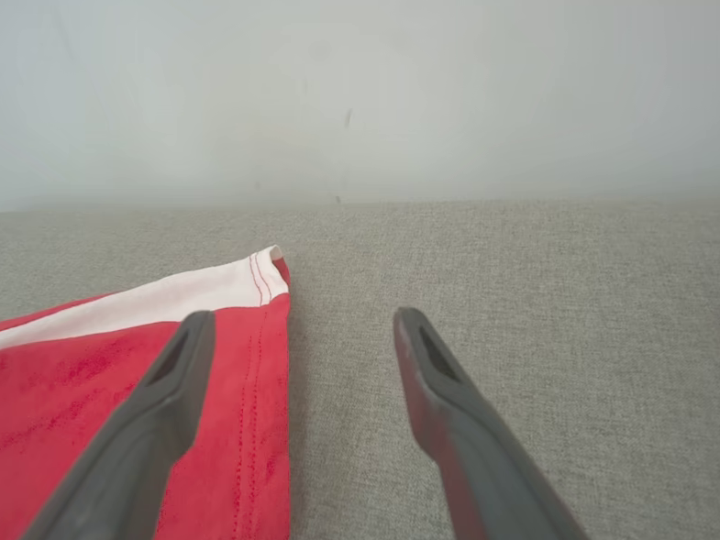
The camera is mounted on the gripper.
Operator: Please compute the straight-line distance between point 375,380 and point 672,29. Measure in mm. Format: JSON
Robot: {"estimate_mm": 337}
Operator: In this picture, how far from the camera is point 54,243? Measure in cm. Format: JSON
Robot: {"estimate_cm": 36.0}
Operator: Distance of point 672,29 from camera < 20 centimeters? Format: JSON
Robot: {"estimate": false}
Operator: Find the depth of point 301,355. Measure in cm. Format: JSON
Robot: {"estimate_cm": 22.2}
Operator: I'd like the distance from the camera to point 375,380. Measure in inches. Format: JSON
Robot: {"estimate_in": 8.0}
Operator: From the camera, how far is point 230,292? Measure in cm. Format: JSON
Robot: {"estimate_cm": 24.5}
